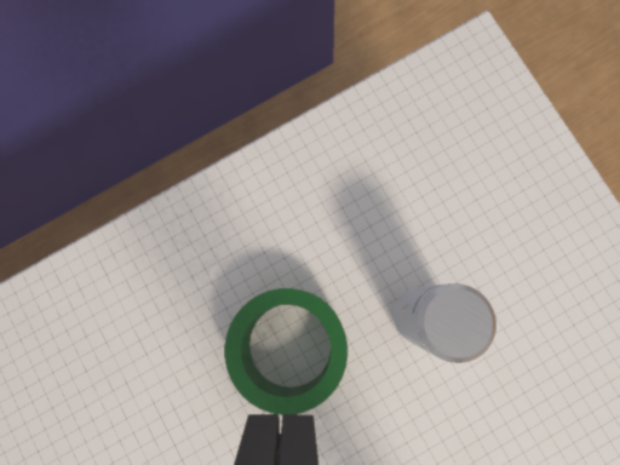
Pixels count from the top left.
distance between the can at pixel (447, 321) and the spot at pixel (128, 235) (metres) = 0.314
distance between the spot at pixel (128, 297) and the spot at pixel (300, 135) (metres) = 0.230
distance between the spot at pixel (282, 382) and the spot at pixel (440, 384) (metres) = 0.145
